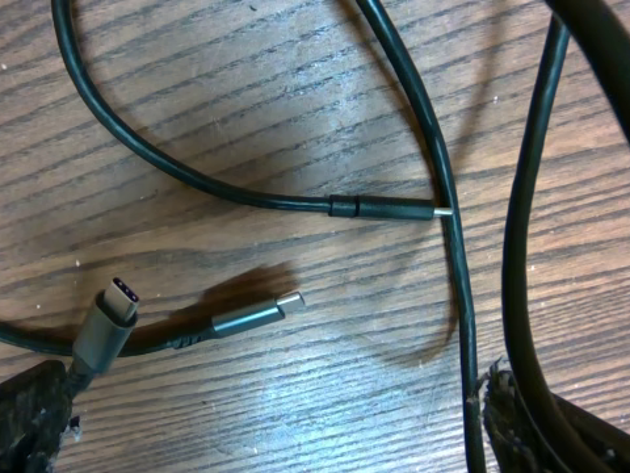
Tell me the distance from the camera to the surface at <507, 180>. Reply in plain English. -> Roughly 136 mm.
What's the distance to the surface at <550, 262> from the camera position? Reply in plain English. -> The surface at <550, 262> sits about 145 mm away.
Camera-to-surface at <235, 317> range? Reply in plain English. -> Roughly 130 mm from the viewpoint.
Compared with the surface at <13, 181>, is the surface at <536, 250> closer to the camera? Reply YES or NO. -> NO
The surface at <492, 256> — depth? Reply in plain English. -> The surface at <492, 256> sits about 142 mm away.
